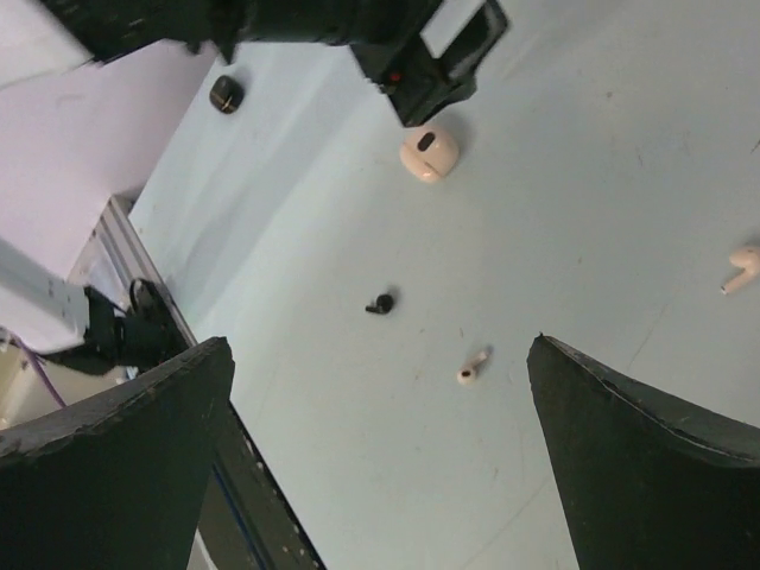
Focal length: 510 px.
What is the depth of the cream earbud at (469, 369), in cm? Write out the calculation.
Real span ≈ 3.0 cm
Endpoints: (462, 382), (482, 350)
Span in pixels = sqrt((482 - 462)^2 + (382 - 350)^2) = 38 px
Depth = focal length * real span / span in pixels = 510 * 3.0 / 38 = 40.3 cm
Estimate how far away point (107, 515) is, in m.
0.08
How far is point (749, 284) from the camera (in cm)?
30.9
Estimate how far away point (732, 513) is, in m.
0.06
